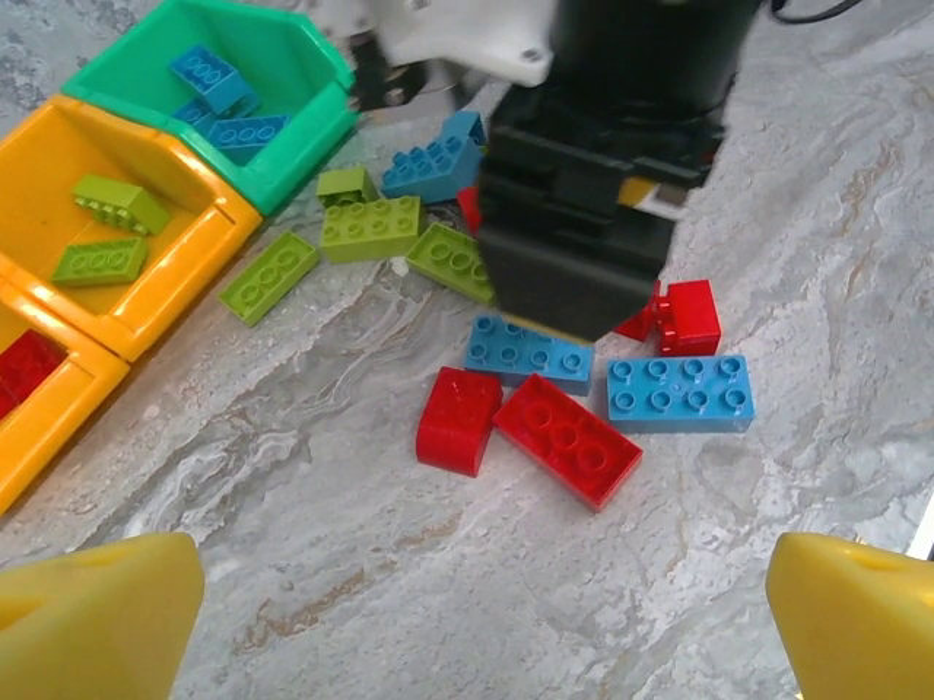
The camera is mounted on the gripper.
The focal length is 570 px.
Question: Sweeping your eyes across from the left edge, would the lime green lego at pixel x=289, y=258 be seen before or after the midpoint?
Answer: Before.

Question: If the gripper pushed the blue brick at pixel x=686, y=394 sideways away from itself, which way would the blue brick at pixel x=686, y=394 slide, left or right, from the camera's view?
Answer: Right.

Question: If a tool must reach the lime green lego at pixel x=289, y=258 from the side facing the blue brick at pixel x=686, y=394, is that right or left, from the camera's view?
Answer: Right.

